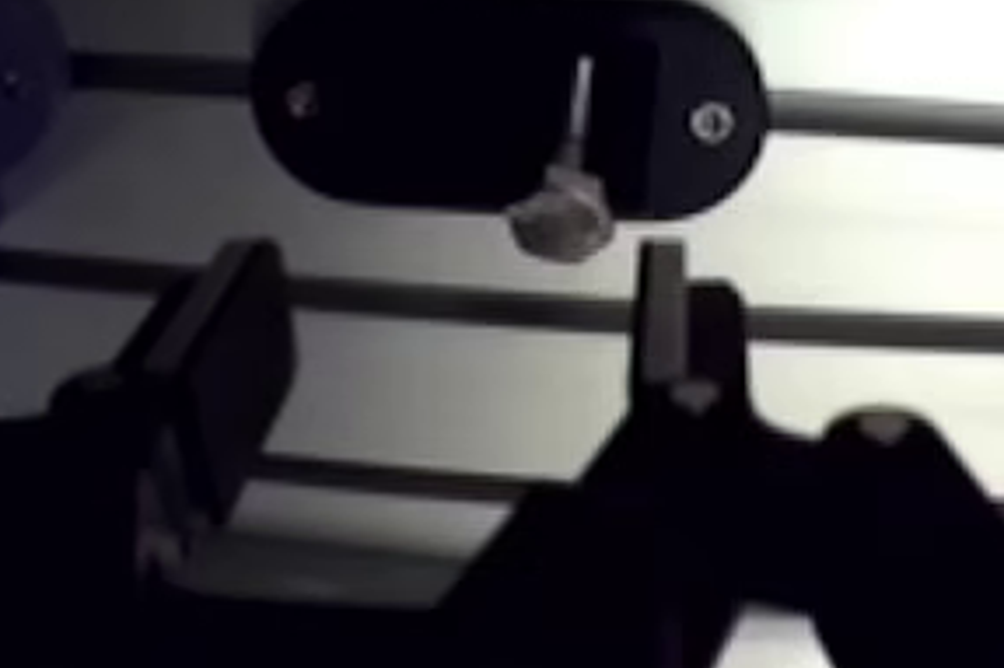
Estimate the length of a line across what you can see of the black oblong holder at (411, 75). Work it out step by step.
Physical size ≈ 10.3 cm
Edges: (250, 87), (767, 115)
Apparent size = sqrt((767 - 250)^2 + (115 - 87)^2) = 518 px
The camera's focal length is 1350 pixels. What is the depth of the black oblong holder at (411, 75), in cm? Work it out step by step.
Depth = focal length * physical size / apparent size = 1350 * 10.3 / 518 = 26.8 cm
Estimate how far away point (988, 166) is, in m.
0.28
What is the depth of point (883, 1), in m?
0.26
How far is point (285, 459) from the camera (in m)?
0.32
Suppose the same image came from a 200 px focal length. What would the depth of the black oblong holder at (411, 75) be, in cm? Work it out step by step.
Depth = focal length * physical size / apparent size = 200 * 10.3 / 518 = 4.0 cm
